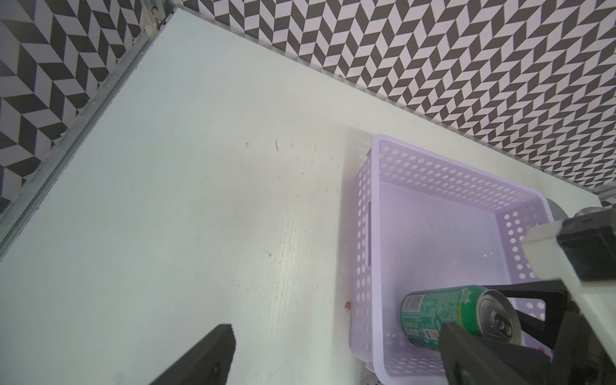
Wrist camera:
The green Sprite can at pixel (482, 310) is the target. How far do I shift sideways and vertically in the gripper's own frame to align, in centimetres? 14.7 cm right, 8.6 cm down
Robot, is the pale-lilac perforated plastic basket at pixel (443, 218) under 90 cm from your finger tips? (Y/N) Y
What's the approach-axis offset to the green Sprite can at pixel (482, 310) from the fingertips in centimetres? 7.6 cm
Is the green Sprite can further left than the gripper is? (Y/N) N
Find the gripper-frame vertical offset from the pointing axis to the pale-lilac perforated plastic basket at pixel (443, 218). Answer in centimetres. 10.5 cm down
